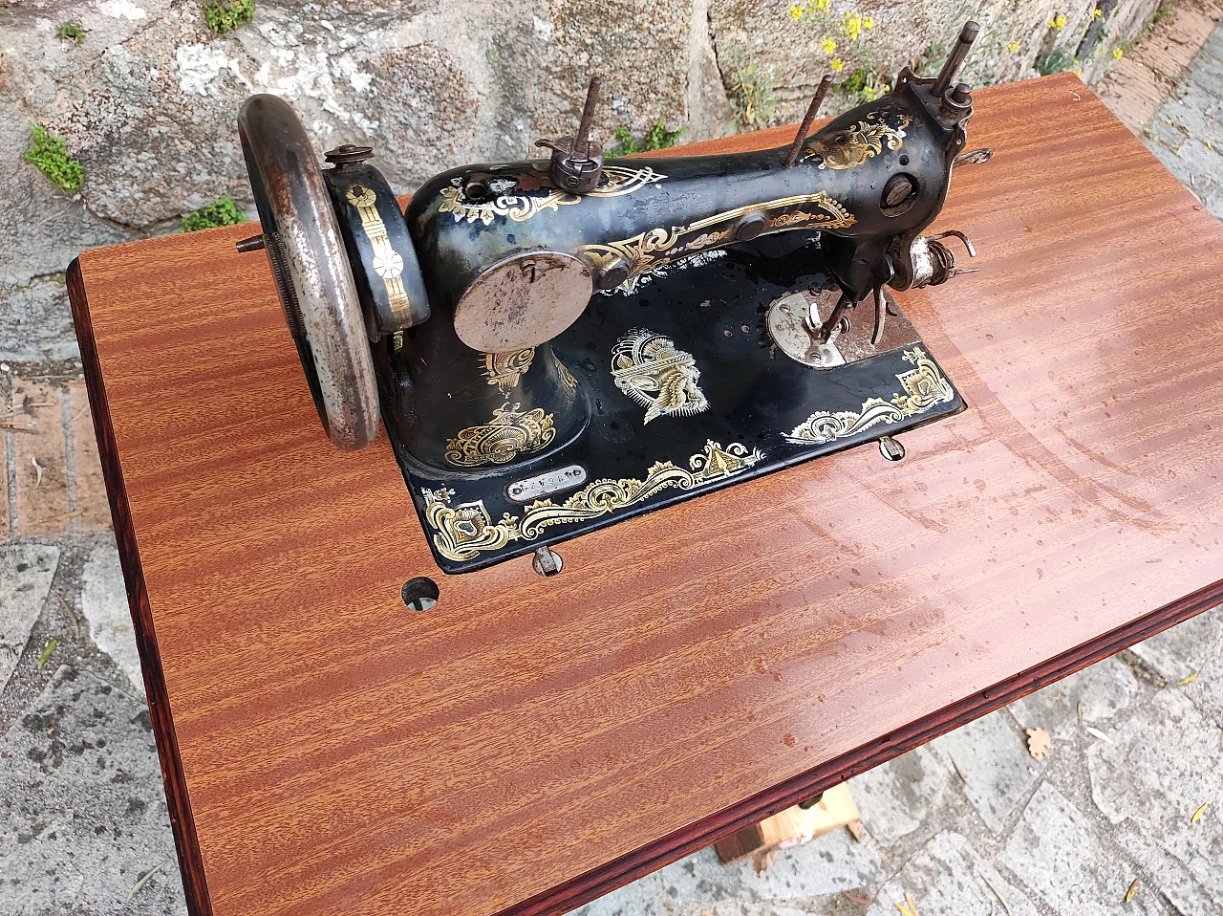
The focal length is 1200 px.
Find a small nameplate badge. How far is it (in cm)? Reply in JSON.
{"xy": [547, 483], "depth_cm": 78.2}
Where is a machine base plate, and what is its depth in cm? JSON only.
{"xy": [686, 405], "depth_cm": 82.2}
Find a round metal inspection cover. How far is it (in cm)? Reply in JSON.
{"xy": [523, 301], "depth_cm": 66.1}
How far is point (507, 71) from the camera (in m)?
1.107
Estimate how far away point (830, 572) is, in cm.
79.8
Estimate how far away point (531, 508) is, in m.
0.775
